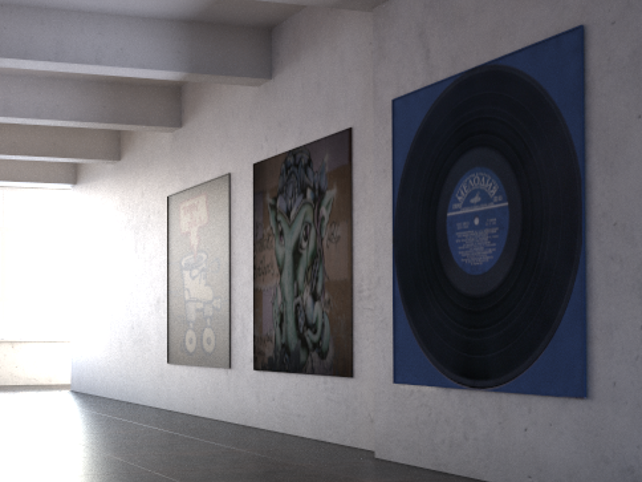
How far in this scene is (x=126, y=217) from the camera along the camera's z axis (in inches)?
653

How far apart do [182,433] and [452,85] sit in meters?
4.71

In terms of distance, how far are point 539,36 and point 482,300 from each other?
1692 mm

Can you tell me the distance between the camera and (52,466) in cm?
828

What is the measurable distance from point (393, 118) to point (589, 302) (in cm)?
269

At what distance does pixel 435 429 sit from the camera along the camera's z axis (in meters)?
8.19

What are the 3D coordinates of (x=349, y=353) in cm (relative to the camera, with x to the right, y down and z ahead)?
(24, 96, 995)

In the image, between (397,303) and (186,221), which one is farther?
(186,221)

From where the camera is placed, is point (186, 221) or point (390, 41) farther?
point (186, 221)

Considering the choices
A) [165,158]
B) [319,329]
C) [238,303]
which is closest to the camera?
[319,329]

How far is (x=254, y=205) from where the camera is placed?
39.6 feet

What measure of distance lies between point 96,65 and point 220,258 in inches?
112

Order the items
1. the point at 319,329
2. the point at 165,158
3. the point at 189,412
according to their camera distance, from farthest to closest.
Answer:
the point at 165,158 → the point at 189,412 → the point at 319,329

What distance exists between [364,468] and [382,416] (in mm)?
698

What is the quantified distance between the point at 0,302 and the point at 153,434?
11.8m

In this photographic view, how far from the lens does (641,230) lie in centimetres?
634

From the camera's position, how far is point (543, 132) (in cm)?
716

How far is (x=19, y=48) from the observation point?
35.1 feet

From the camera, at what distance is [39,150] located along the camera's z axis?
16.5 m

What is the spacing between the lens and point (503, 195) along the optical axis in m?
7.51

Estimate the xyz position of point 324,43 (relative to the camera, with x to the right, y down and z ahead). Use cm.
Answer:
(2, -176, 1062)

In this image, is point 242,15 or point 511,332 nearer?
point 511,332

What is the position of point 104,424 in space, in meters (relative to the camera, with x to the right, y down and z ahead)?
(-2.30, 1.94, 12.24)
